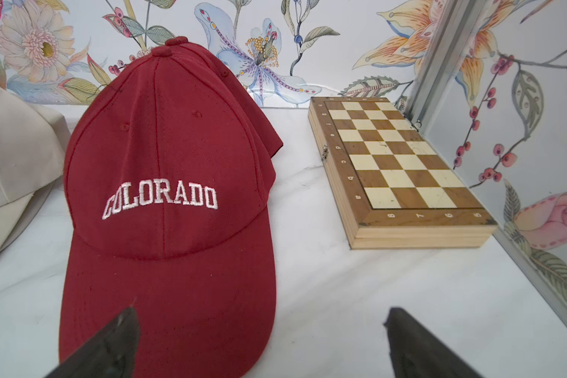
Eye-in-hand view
Check the length of the wooden chessboard at (404, 201). Tell me briefly.
Answer: It comes to about 0.229 metres.
Straight-line distance, the maroon brim at (200, 297) to the wooden chessboard at (404, 201)? Tell me briefly.
Answer: They're about 0.192 metres apart.
How far from the camera would you say the maroon brim at (200, 297) is? Tell me briefly.
Answer: 0.172 metres from the camera.
What's the z-distance of the wooden chessboard at (404, 201) from the camera? Tell me briefly.
Answer: Its depth is about 0.233 metres.
